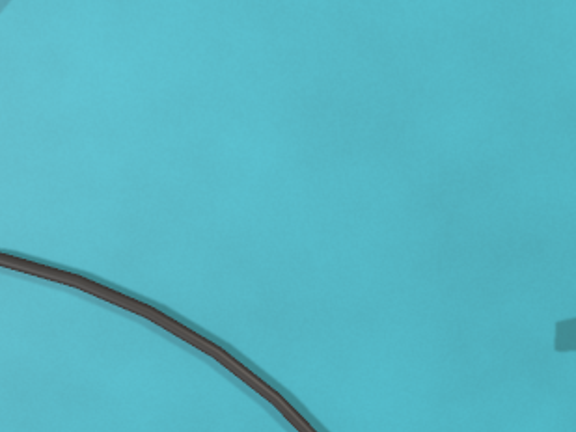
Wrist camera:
For this image, determine the depth of the surface at x=187, y=393. Answer in a sentence.
The surface at x=187, y=393 appears at a camera distance of 236 millimetres.
Estimate how far the surface at x=56, y=406 lies from the surface at x=187, y=393 in the physical scene. Answer in a sentence.
Going straight from the surface at x=187, y=393 to the surface at x=56, y=406 covers 31 millimetres.
What's the depth of the surface at x=226, y=88 in this frame? Answer in a sentence.
Seen from the camera, the surface at x=226, y=88 lies at a depth of 217 millimetres.
Please tell me the depth of the surface at x=12, y=412 as seen from the camera. Answer in a sentence.
Along the camera's viewing axis, the surface at x=12, y=412 is 245 millimetres out.
